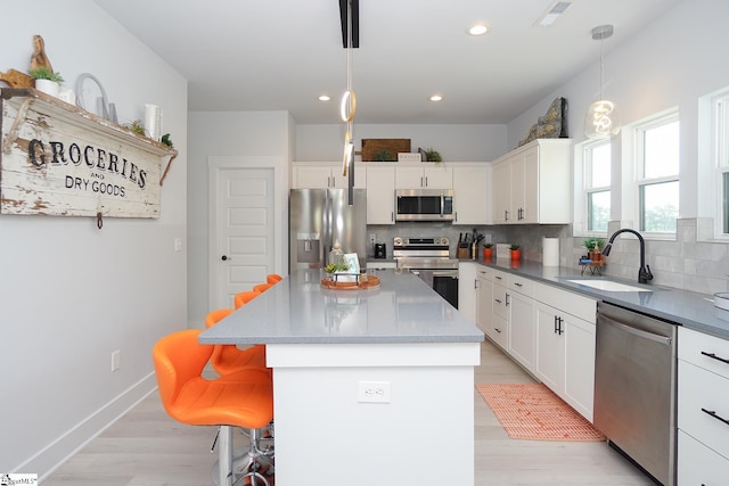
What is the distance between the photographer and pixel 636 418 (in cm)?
212

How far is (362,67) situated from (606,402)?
3.14m

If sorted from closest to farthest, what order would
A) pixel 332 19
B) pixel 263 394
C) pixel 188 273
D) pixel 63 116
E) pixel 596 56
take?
pixel 263 394, pixel 63 116, pixel 332 19, pixel 596 56, pixel 188 273

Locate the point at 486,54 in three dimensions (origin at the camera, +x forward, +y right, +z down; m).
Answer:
(3.38, 1.01, -1.56)

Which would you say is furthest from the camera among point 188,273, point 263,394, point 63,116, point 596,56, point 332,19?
point 188,273

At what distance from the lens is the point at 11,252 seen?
2006 millimetres

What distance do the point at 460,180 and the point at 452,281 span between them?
134 cm

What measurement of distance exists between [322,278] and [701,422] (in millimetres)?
2147

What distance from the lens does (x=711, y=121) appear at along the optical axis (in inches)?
97.0

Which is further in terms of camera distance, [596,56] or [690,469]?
[596,56]

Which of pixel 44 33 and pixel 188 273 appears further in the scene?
pixel 188 273

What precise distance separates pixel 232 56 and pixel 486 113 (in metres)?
3.15

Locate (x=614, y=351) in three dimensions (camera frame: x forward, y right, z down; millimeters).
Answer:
(2291, 1401, 607)

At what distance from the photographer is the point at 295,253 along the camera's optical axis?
494cm

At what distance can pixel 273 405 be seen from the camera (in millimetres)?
1585

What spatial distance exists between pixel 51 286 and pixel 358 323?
1800 millimetres

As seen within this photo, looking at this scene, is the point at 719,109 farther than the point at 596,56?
No

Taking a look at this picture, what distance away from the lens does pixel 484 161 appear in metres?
5.71

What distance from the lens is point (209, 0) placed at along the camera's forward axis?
2594 millimetres

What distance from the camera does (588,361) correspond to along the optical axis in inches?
102

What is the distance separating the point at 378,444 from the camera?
62.4 inches

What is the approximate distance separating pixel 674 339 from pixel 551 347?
1.26 metres

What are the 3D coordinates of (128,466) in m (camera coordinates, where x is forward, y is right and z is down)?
(2.25, -1.30, 1.23)
